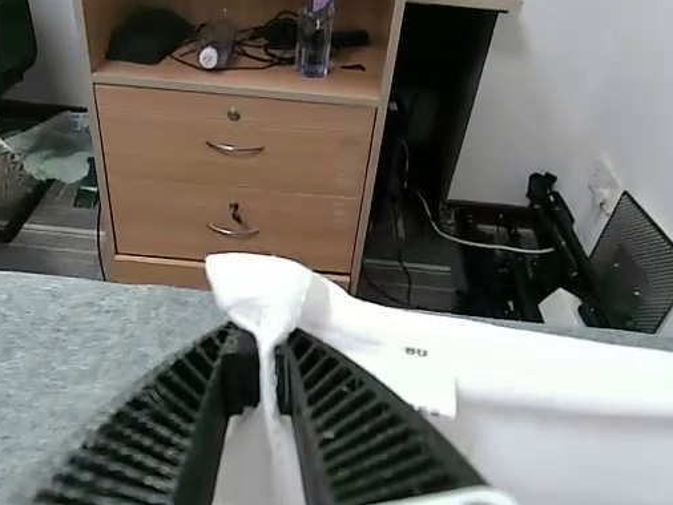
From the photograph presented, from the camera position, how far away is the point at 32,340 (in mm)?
386

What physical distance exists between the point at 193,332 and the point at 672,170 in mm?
1074

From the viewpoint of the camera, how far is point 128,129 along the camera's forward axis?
1.062 m

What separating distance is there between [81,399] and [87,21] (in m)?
0.834

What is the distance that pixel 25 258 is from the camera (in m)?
1.424

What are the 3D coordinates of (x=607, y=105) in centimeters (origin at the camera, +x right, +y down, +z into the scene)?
(58.3, -31.9, 136.2)

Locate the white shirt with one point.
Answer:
(593, 436)

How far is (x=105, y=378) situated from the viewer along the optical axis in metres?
0.363

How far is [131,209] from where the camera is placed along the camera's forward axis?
1.162 m

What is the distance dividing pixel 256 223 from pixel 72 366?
83.5 cm

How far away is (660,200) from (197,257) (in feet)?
2.974

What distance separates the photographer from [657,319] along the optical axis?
113.3 cm

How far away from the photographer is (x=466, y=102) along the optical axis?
4.988ft

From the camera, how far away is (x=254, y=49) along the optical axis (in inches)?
46.30

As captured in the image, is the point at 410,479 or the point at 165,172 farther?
the point at 165,172

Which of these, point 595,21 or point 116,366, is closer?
point 116,366

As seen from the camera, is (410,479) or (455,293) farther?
(455,293)

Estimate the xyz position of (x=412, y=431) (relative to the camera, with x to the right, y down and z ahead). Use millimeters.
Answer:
(11, 27, 93)
